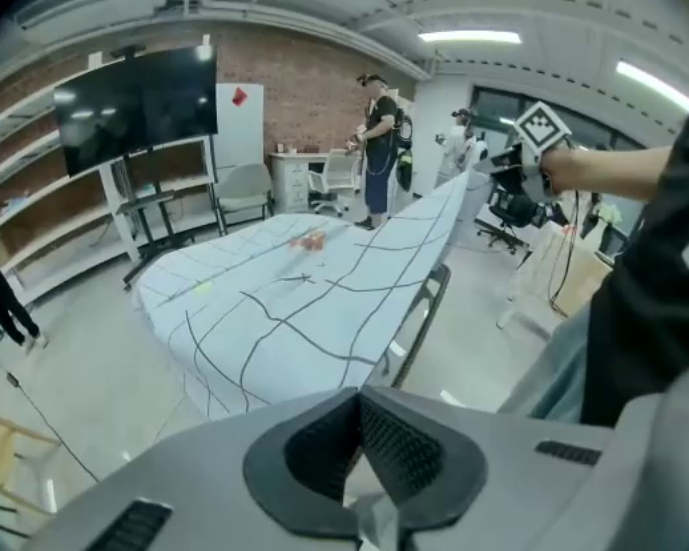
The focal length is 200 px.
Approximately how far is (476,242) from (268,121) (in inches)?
129.25

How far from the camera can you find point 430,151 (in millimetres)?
3660

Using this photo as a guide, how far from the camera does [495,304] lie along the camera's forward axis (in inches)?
56.32

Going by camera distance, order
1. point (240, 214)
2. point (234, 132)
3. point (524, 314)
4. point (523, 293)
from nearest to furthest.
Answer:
1. point (523, 293)
2. point (524, 314)
3. point (234, 132)
4. point (240, 214)

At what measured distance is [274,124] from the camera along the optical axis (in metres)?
2.328

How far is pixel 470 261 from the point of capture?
1993 millimetres

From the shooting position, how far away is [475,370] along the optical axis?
0.938 metres

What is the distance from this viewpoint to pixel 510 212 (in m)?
2.416

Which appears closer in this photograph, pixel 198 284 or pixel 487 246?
pixel 198 284

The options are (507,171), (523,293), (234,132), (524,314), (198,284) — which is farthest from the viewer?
(234,132)

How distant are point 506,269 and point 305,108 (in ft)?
11.225

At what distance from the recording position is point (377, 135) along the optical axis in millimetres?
1533

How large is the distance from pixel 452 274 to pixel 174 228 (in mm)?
2882

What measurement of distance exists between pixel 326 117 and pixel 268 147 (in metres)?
1.020

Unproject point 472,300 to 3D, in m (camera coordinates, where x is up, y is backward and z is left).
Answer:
(-0.192, -1.457, -1.061)

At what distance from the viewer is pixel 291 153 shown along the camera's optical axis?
2583 millimetres

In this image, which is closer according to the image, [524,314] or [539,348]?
[539,348]

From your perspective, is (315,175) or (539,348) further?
(315,175)

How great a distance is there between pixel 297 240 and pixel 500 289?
6.438ft

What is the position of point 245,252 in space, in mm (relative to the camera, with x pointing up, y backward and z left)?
(65, -517, 269)

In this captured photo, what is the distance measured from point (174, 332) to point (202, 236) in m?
2.154

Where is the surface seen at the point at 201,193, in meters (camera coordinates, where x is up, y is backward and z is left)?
(1.036, -2.142, 1.777)

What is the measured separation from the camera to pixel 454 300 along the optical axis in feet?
4.725
